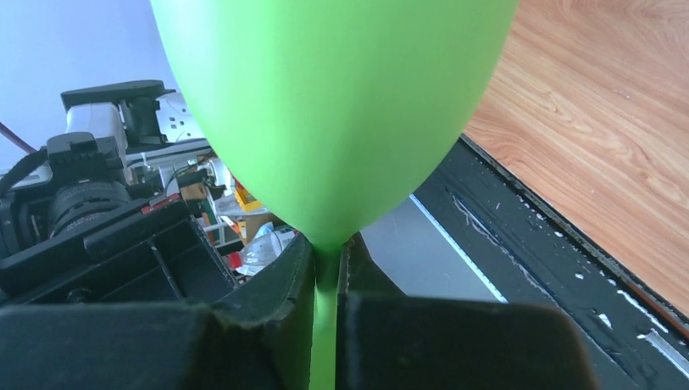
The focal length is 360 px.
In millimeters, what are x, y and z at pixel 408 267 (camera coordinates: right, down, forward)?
(105, 118, 598)

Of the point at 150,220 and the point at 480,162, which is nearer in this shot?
the point at 150,220

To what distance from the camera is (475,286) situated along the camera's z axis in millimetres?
477

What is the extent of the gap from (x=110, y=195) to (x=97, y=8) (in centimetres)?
47.1

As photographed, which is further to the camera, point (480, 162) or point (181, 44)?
point (480, 162)

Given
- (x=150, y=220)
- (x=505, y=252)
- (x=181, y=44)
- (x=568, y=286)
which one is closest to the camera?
(x=181, y=44)

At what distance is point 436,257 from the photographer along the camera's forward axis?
531 mm

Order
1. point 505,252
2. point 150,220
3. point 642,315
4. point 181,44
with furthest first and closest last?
point 505,252
point 642,315
point 150,220
point 181,44

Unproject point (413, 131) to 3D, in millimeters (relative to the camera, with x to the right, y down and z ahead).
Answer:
(17, -15, 89)

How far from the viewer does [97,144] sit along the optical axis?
0.991ft

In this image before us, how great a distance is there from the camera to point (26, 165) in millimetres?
273

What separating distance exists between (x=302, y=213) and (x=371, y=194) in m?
0.020

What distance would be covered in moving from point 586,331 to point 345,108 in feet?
1.307

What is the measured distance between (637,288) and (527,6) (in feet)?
0.879

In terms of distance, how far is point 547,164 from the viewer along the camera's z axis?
0.353 metres

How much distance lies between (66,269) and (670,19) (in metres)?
0.403

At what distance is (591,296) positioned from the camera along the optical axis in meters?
0.349

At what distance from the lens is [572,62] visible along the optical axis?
1.022 feet

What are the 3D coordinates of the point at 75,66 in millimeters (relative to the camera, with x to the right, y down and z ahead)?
(-445, -212, 586)

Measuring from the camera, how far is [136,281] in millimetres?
181

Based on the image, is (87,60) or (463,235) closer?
(463,235)

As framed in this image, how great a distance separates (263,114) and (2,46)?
695 millimetres

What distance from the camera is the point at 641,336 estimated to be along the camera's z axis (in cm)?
31.9
